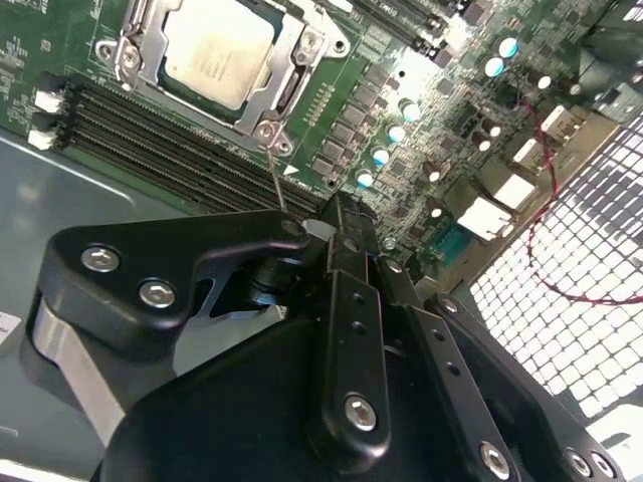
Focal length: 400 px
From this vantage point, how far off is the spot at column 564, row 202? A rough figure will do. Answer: Estimated at 18 centimetres.
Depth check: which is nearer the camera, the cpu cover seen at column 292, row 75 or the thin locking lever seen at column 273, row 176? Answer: The cpu cover is in front.
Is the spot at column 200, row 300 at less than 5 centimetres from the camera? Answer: No
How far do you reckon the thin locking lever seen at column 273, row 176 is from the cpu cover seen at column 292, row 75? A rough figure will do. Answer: About 5 centimetres, straight-line.
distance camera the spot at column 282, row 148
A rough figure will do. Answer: Roughly 21 centimetres.
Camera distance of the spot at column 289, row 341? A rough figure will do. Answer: Roughly 8 centimetres from the viewpoint.
